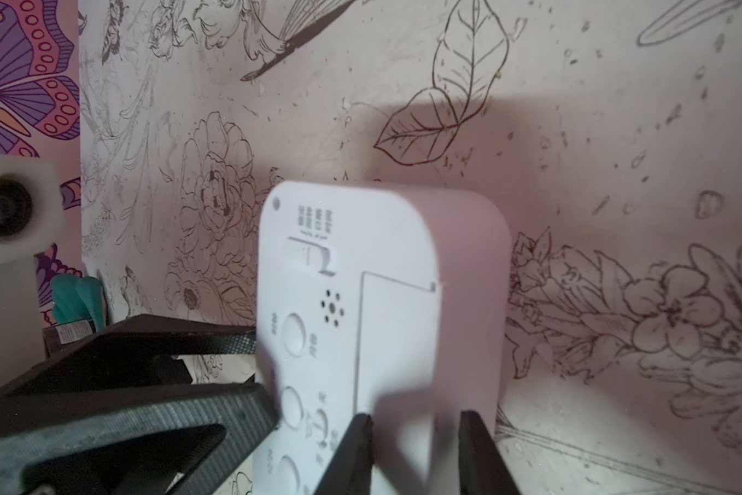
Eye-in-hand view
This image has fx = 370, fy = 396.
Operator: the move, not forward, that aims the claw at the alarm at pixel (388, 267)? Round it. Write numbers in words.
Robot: left: one centimetre and up: four centimetres
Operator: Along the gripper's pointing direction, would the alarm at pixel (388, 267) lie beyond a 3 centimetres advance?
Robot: nope
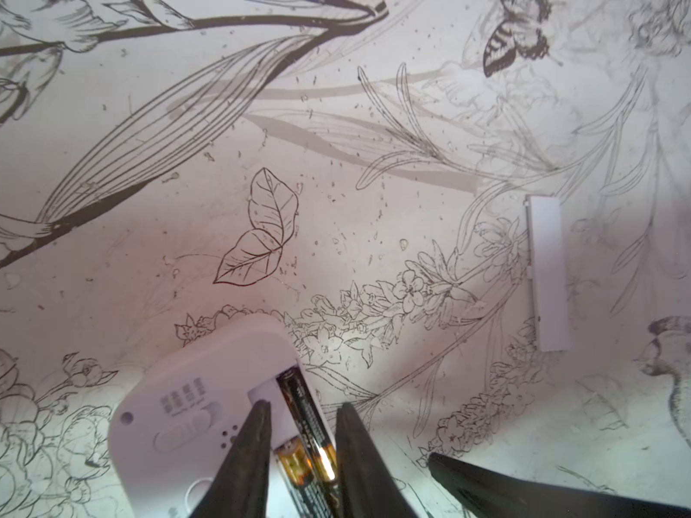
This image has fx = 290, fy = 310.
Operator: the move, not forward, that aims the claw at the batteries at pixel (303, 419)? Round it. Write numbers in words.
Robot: left: zero centimetres and down: two centimetres
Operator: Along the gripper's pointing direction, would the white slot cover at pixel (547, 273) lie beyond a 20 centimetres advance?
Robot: nope
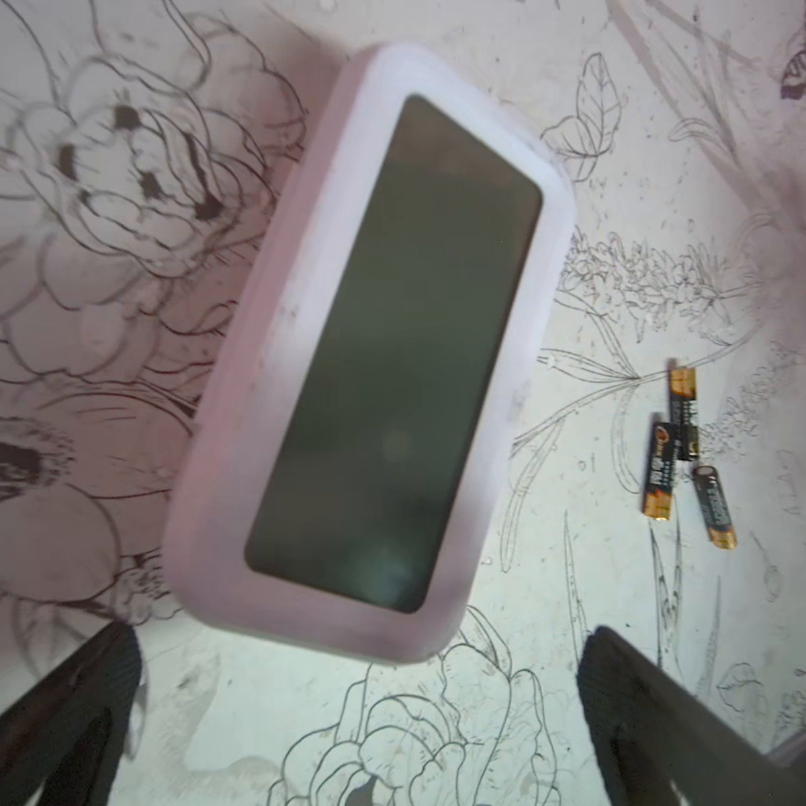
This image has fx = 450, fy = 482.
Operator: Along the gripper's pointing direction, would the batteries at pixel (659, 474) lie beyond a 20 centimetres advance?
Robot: nope
